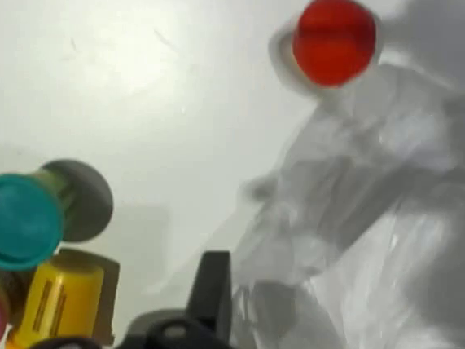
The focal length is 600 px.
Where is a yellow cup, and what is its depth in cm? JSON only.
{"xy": [59, 302], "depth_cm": 33.9}
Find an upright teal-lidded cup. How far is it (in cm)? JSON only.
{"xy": [16, 220], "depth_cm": 31.8}
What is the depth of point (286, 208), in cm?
29.5
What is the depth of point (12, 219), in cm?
31.8
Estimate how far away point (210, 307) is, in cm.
12.6
